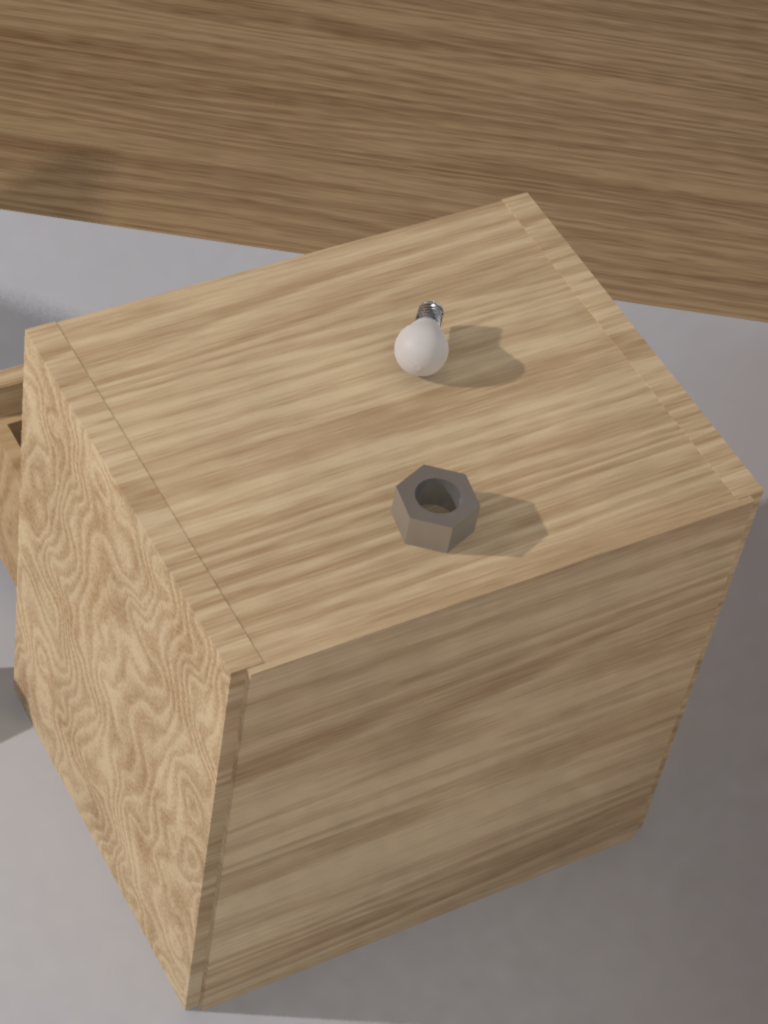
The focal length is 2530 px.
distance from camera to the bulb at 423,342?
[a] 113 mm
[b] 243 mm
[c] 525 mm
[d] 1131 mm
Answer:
[d]
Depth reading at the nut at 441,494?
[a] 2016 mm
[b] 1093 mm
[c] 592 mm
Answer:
[b]
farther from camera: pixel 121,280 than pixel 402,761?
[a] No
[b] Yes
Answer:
[b]
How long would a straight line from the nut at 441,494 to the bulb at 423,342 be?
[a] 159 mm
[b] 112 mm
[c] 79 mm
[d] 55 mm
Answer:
[c]
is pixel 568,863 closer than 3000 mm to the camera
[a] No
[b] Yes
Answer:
[b]
